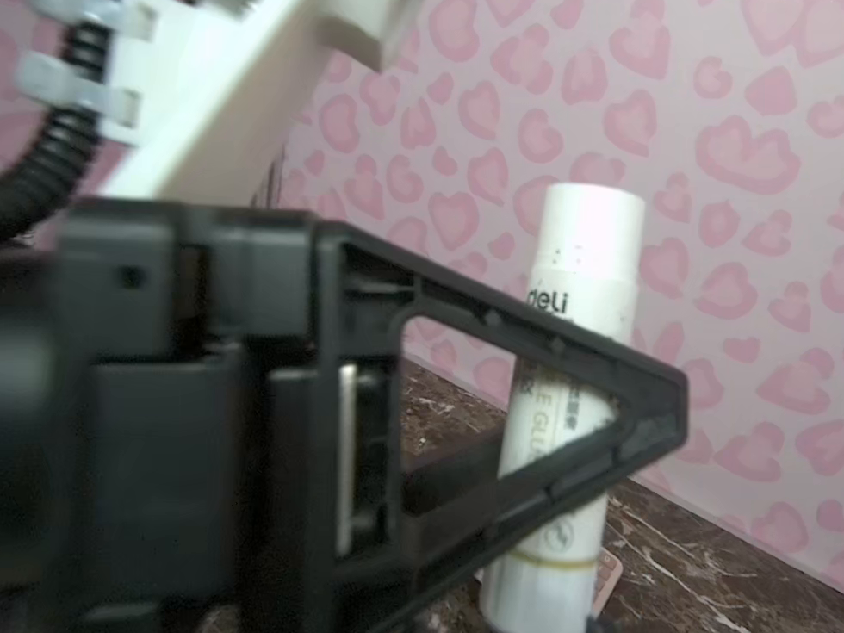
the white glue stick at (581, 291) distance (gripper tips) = 0.057 metres
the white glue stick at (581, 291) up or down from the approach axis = up
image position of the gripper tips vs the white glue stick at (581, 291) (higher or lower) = lower
